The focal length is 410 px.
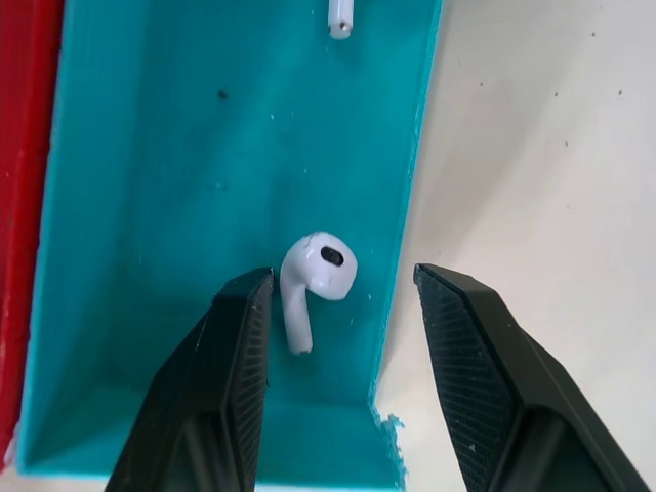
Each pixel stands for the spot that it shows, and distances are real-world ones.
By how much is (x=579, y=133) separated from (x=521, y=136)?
2.4 cm

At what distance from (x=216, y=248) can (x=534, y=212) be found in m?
0.112

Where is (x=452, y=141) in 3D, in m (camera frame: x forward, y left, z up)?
(0.135, -0.043, 0.035)

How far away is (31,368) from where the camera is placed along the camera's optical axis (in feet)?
0.277

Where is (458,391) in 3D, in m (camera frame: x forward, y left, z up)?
(0.077, -0.026, -0.028)

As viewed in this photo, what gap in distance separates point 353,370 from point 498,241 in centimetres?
6.9

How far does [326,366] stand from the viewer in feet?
0.416

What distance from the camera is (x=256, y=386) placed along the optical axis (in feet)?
0.242

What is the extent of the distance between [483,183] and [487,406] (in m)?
0.093

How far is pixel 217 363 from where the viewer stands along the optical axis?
65 millimetres

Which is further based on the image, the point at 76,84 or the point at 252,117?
the point at 252,117

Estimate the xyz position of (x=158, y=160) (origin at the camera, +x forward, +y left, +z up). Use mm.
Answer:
(118, 48, 25)

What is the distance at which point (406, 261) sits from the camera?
5.32 inches

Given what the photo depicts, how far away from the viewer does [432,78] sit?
129 mm

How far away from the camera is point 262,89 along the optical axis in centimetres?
12.1

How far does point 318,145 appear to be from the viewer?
0.124m

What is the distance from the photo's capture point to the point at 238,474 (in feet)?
0.213

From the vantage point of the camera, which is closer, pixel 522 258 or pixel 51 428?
pixel 51 428

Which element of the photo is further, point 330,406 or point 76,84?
point 330,406

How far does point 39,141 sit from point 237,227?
0.053 m

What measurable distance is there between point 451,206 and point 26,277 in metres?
0.121
